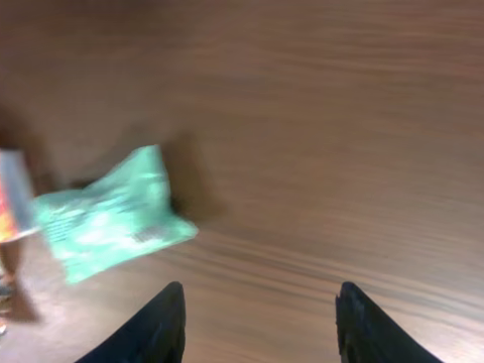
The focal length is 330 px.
the green packet offset left or right of the jaws ... 107 millimeters to the left
the green packet ahead of fingertips along the gripper's axis ... 131 millimeters
